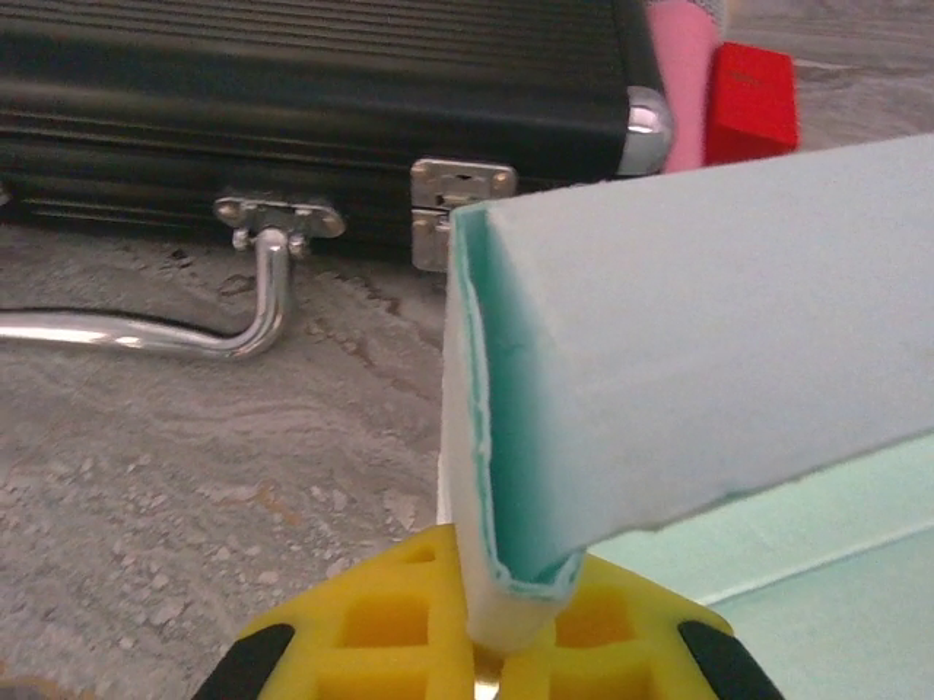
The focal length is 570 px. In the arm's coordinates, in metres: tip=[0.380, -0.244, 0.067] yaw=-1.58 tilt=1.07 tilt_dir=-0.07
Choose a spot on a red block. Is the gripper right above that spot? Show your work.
Red block: at (753, 105)
Where the gripper would land: (482, 566)
Error right in the image ≈ 0.099 m
Error up in the image ≈ 0.167 m
Image right, in the arm's axes = (cos(yaw), sin(yaw)) = (cos(-1.58), sin(-1.58)) = (-0.009, -1.000)
Image up, in the arm's axes = (-sin(yaw), cos(yaw)) = (1.000, -0.009)
Move = error right × image right + error up × image up = 0.099 × (-0.009, -1.000) + 0.167 × (1.000, -0.009) = (0.166, -0.101) m
New position = tip + move = (0.380, -0.244) + (0.166, -0.101) = (0.546, -0.345) m
Distance to move = √(0.166² + (-0.101)²) = 0.194 m
Lined up (within 0.02 m)? 0.194 ≥ 0.02, so no
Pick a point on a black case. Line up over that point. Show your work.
Black case: at (148, 108)
Where the gripper would land: (482, 566)
Error right in the image ≈ -0.083 m
Error up in the image ≈ 0.100 m
Image right, in the arm's axes = (cos(yaw), sin(yaw)) = (cos(-1.58), sin(-1.58)) = (-0.009, -1.000)
Image up, in the arm's axes = (-sin(yaw), cos(yaw)) = (1.000, -0.009)
Move = error right × image right + error up × image up = -0.083 × (-0.009, -1.000) + 0.100 × (1.000, -0.009) = (0.101, 0.082) m
New position = tip + move = (0.380, -0.244) + (0.101, 0.082) = (0.481, -0.162) m
Distance to move = √(0.101² + 0.082²) = 0.130 m
Lined up before the move (within 0.02 m)? 0.130 ≥ 0.02, so no
